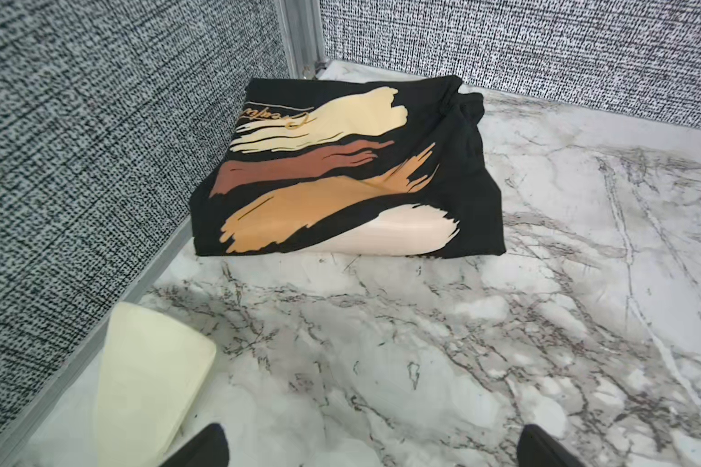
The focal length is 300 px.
breadth of the black tee: 245 mm
